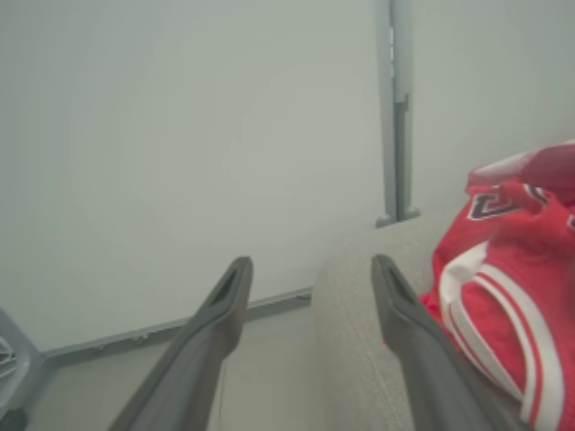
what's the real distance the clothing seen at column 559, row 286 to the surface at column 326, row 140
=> 53.1 cm
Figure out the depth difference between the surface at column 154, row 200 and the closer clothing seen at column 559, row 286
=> 48.6 cm
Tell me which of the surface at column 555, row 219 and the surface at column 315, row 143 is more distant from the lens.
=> the surface at column 315, row 143
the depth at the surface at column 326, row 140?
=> 63.9 cm
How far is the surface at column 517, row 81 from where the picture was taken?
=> 63.2 cm
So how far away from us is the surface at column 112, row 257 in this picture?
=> 67.3 cm
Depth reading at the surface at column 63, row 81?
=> 54.0 cm
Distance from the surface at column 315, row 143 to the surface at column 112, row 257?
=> 51.5 cm
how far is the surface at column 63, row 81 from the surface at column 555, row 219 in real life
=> 70.2 cm
